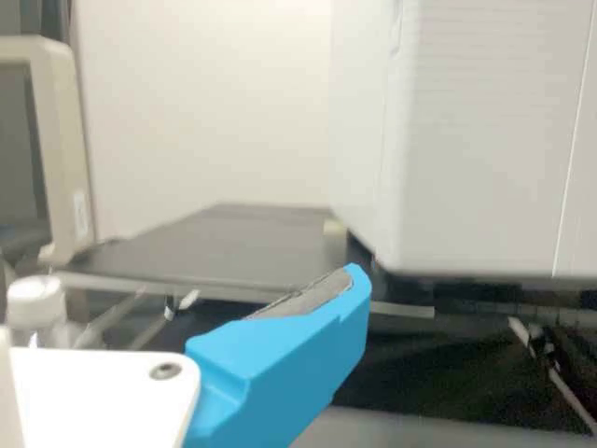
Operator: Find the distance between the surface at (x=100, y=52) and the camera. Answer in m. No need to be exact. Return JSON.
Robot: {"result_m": 1.09}
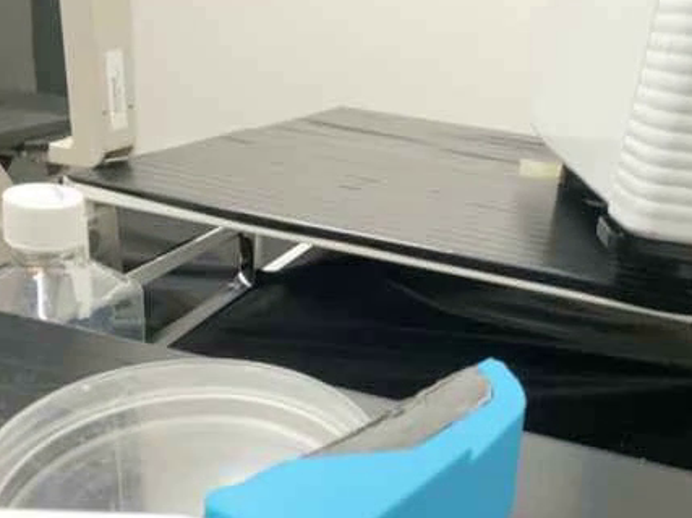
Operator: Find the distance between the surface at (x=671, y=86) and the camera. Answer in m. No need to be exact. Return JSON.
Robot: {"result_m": 0.29}
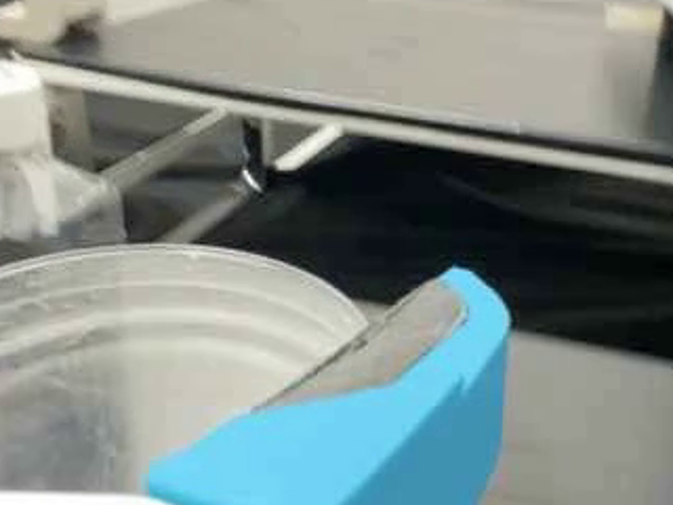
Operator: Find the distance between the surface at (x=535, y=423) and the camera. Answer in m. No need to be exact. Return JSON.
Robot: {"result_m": 0.20}
